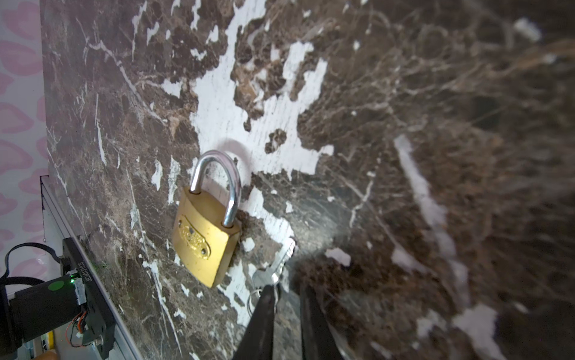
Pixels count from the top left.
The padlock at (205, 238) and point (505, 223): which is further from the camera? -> the padlock at (205, 238)
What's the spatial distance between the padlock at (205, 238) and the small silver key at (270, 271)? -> 40 mm
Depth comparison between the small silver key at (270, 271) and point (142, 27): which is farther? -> point (142, 27)
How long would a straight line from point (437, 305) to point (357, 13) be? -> 104 mm
